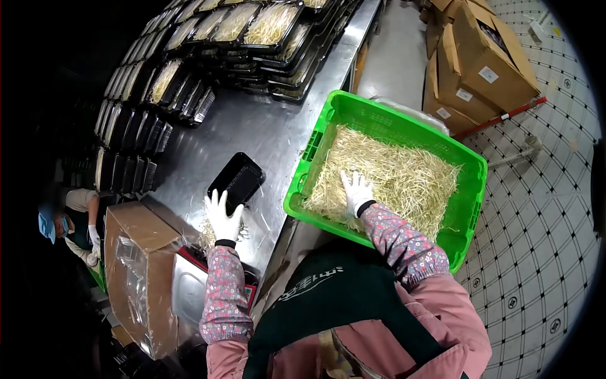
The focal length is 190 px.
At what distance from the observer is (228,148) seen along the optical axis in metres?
0.663

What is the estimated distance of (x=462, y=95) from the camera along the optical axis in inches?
32.94

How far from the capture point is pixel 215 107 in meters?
0.683

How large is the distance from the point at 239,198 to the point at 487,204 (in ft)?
4.538

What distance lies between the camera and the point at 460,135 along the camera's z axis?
121.7cm

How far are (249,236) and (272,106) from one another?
0.456m

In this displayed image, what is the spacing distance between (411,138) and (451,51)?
871 millimetres

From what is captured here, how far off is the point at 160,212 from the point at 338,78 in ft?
3.041

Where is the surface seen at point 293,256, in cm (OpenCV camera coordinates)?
(-12.6, 52.0, 140.5)

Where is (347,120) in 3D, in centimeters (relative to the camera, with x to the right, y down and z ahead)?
(13.7, -24.7, 67.5)

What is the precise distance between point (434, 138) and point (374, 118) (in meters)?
0.211

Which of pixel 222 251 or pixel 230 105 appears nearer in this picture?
pixel 222 251

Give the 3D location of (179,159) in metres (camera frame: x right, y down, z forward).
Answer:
(-0.559, -0.119, 0.686)

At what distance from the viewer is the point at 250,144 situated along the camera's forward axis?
0.643 m

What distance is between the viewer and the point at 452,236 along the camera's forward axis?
516mm

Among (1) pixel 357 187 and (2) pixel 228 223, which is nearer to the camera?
(2) pixel 228 223

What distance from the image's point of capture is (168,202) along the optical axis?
0.661 meters

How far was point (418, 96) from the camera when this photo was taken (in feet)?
4.417

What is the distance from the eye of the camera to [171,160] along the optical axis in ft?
2.257

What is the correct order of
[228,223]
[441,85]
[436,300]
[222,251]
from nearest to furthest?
[436,300] < [222,251] < [228,223] < [441,85]

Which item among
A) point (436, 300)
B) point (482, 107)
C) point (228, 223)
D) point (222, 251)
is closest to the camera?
point (436, 300)

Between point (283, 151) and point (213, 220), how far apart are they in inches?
12.07

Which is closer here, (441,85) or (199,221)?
(199,221)
